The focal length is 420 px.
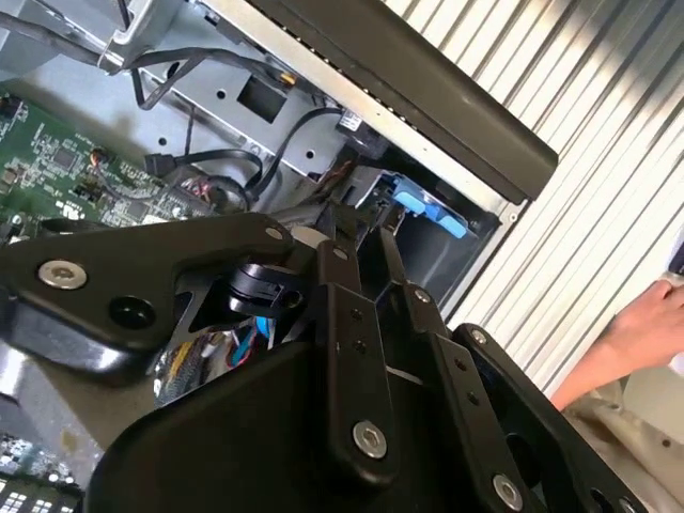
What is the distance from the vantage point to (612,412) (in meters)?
0.692

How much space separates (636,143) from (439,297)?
0.322 meters

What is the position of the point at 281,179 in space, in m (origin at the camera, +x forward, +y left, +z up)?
(0.348, 0.049, 0.063)

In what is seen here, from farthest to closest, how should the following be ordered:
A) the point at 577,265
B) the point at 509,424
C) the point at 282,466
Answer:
the point at 577,265, the point at 509,424, the point at 282,466

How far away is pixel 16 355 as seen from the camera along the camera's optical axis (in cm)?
6.3

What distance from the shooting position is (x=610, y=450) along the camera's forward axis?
2.165 ft

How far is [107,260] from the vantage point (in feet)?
0.243

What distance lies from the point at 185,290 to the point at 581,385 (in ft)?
2.139

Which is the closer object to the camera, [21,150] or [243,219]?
[243,219]

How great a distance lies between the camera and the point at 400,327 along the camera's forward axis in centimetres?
11.1

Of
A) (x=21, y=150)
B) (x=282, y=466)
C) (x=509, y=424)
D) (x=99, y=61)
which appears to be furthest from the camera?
(x=21, y=150)

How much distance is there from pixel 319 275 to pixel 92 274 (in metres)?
0.051

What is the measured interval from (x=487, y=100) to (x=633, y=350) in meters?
0.563

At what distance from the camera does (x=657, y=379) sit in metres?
0.785

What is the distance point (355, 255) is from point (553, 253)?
1.233 ft

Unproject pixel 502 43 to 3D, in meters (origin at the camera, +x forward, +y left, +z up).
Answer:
(0.363, -0.141, 0.184)

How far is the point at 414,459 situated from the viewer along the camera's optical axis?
0.073 m

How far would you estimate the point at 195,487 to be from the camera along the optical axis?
0.175ft

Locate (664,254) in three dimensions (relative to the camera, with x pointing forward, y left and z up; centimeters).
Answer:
(46.0, -35.6, 0.1)

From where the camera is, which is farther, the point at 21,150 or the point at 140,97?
the point at 21,150

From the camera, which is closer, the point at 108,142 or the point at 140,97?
the point at 140,97

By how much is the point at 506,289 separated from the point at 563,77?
0.677 feet

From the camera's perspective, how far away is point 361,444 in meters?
0.062
